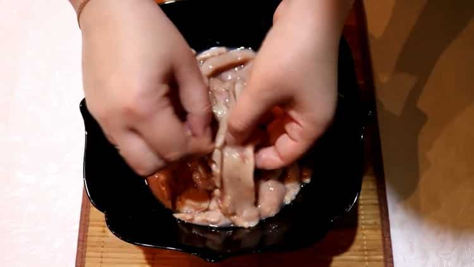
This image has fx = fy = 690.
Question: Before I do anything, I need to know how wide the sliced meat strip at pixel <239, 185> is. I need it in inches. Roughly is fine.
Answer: 1

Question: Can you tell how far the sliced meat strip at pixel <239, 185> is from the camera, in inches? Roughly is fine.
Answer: 21

